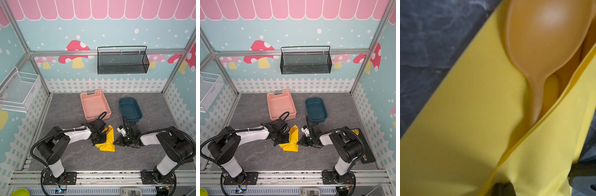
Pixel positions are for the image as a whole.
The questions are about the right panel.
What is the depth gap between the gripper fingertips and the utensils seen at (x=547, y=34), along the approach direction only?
1.0 centimetres.
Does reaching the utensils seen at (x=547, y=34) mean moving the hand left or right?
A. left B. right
B
